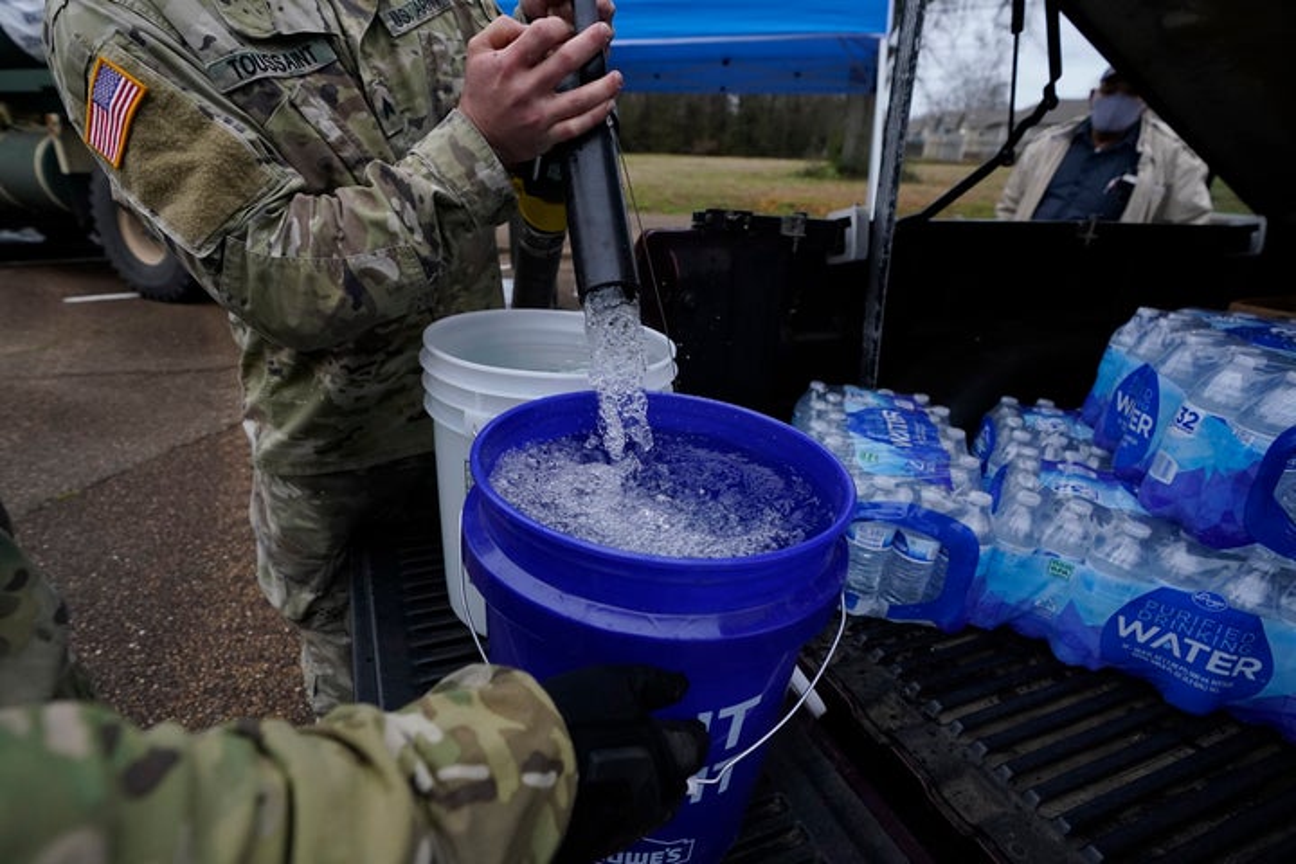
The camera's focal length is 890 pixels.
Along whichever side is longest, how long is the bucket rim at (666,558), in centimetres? 26.3 centimetres
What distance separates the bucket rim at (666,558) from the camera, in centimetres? 58.5 centimetres
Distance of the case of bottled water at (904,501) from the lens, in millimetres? 1070 millimetres
